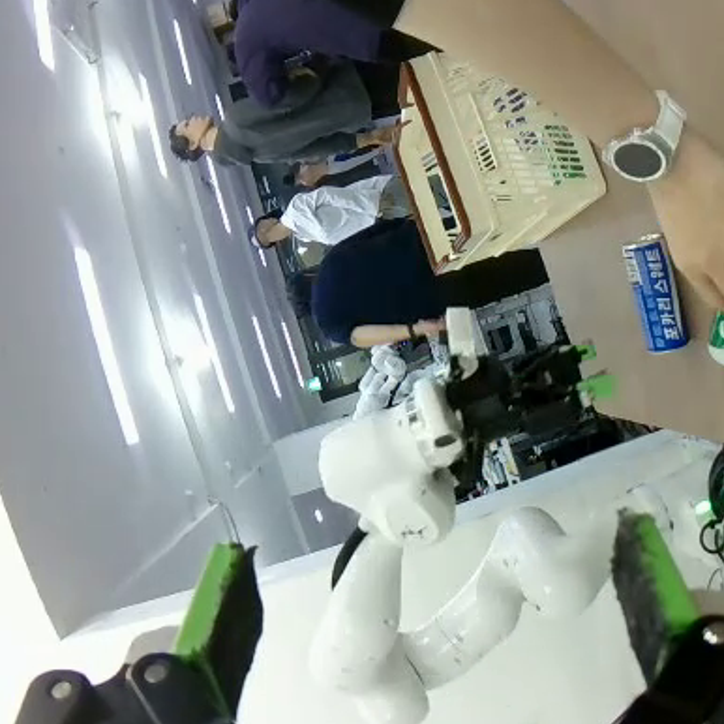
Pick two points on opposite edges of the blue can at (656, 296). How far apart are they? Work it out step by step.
Actual size: about 13.5 cm
Endpoints: (641, 240), (672, 350)
Size in the image = sqrt((672 - 641)^2 + (350 - 240)^2) = 114 px
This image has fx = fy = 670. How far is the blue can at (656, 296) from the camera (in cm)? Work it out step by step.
Depth = focal length * actual size / size in the image = 670 * 13.5 / 114 = 79.3 cm
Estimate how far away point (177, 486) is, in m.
3.481
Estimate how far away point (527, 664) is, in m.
1.990
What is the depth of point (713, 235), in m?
0.513
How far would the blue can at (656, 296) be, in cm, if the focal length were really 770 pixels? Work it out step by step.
Depth = focal length * actual size / size in the image = 770 * 13.5 / 114 = 91.2 cm
